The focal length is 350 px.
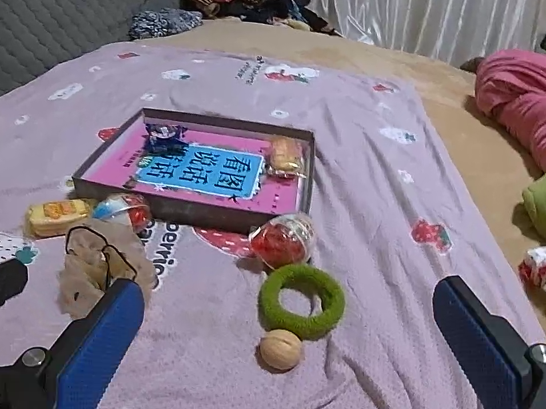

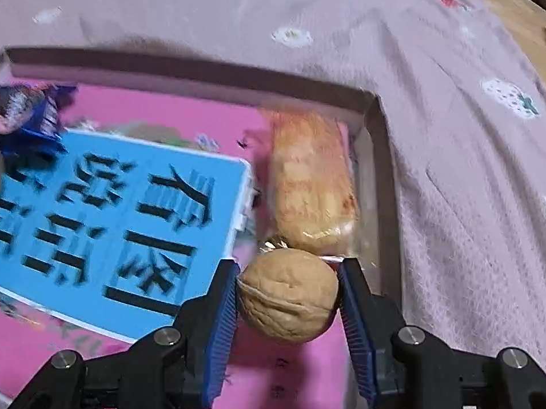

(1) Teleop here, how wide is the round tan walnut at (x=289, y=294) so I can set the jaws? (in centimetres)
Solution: Around 3.3 centimetres.
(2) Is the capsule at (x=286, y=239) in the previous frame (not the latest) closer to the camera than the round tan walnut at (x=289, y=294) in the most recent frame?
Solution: Nope.
